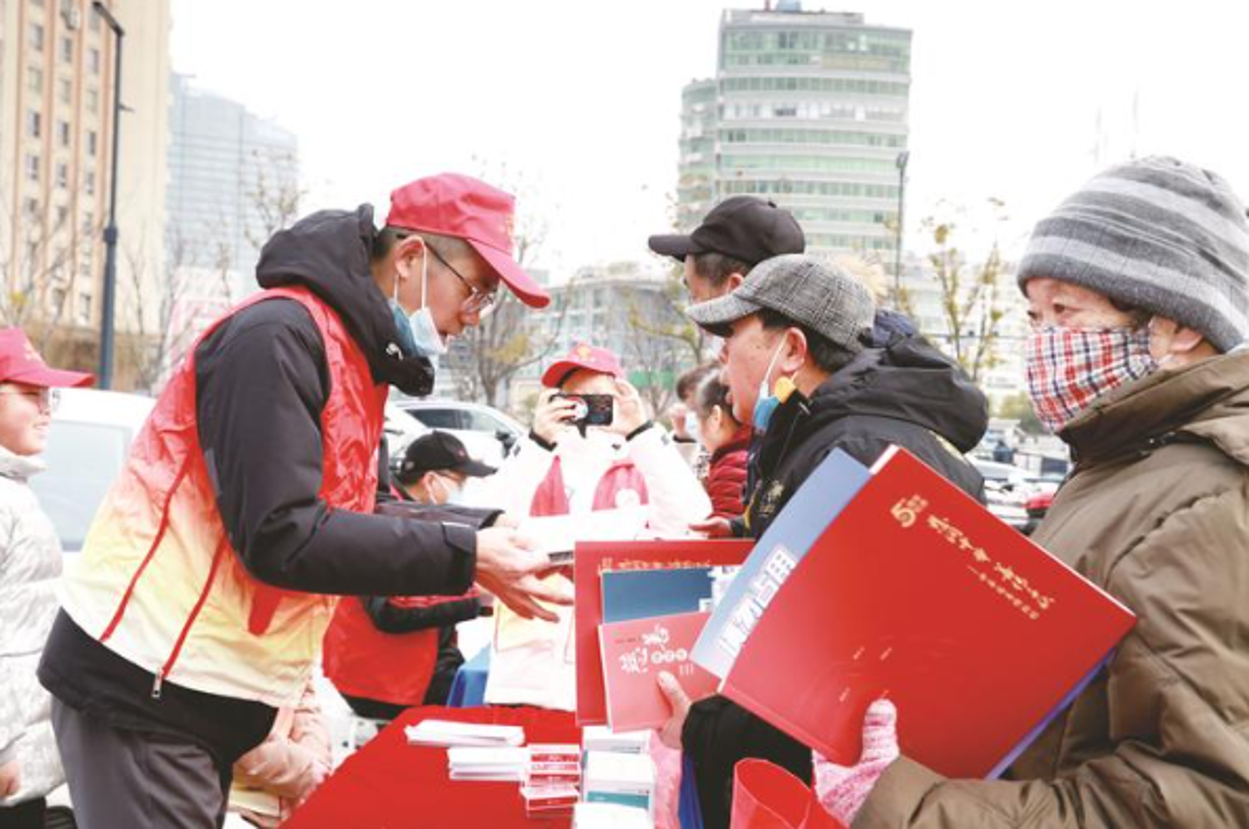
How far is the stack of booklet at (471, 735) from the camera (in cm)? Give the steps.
Opposite edges: (404, 730), (524, 739)
True size ≈ 33.6 cm
Size in pixels = √((524 − 404)² + (739 − 730)²) = 120 px
Focal length ≈ 1090 px
Distance = focal length × true size / size in pixels = 1090 × 33.6 / 120 = 305.2 cm
